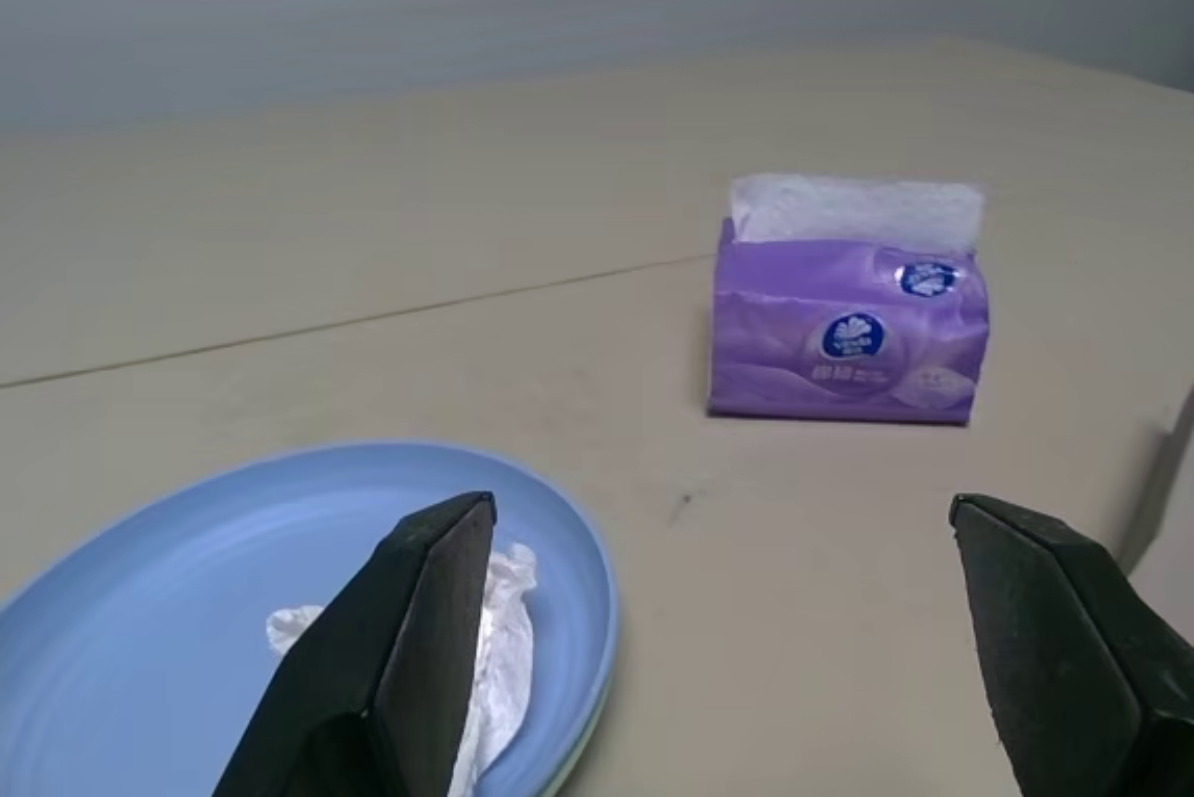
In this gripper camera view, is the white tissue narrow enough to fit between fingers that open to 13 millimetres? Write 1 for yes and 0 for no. 0
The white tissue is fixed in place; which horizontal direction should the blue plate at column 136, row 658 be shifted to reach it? Right
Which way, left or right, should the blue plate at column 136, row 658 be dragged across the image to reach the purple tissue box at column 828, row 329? Right
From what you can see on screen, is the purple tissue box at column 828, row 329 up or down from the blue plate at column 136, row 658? Up
